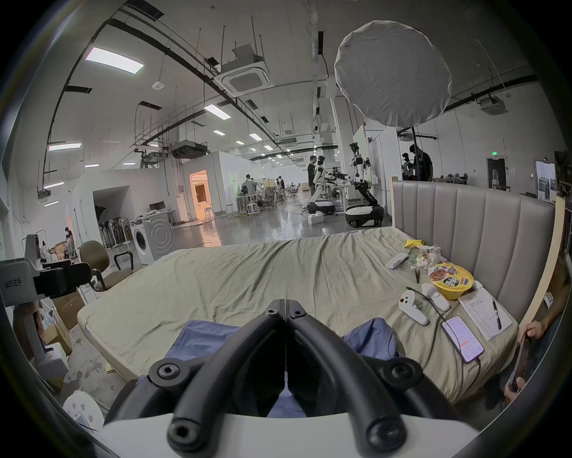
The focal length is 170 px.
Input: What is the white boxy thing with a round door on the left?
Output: a washing machine
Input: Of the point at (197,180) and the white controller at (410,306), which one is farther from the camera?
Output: The point at (197,180)
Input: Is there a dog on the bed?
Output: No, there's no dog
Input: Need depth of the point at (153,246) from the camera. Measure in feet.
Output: Roughly 7.3 feet
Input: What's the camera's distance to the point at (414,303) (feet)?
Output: Roughly 1.4 feet
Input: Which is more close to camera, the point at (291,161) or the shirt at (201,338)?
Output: The shirt at (201,338)
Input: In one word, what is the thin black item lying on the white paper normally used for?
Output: writing
